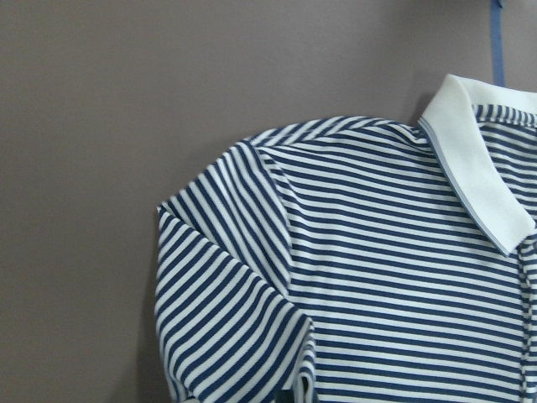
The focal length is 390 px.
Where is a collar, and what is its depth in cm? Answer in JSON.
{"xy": [448, 121], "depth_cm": 24.7}
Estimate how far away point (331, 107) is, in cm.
24.6
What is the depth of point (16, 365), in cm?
18.0
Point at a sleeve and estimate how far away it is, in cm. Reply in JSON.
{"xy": [237, 344], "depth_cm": 18.4}
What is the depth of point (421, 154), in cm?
25.5
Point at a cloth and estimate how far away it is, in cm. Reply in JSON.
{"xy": [347, 259], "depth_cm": 22.7}
